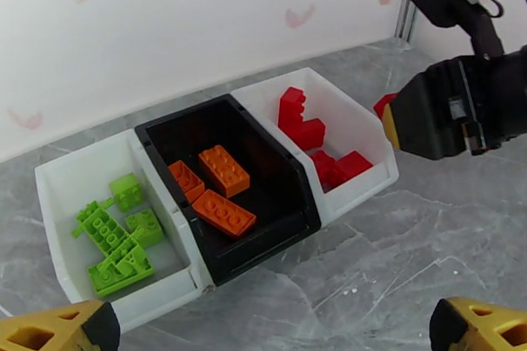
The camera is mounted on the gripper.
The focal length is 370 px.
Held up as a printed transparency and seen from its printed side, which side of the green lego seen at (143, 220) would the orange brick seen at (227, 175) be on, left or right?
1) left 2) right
2
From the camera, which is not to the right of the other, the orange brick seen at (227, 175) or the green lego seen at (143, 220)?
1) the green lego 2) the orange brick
1
